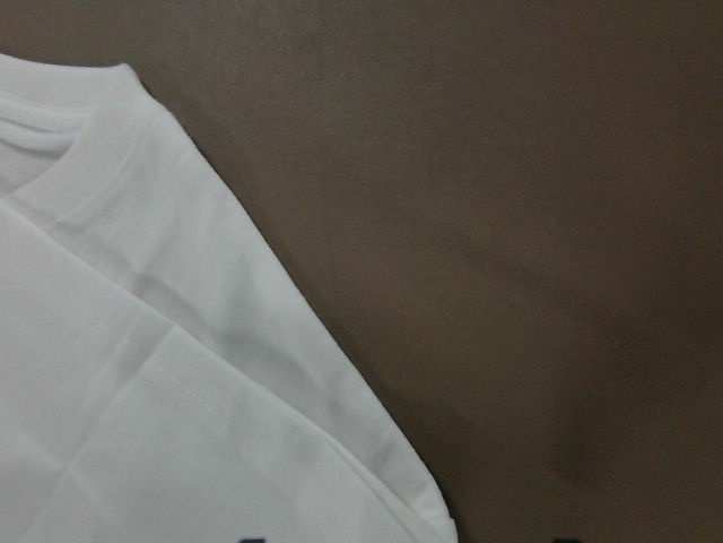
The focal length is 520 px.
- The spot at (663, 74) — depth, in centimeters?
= 16
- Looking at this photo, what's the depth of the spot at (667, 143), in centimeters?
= 16
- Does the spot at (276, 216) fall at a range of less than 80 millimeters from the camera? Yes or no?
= No
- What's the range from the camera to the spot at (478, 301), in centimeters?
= 17
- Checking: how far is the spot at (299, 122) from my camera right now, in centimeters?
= 19
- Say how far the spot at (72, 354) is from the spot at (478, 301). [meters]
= 0.15
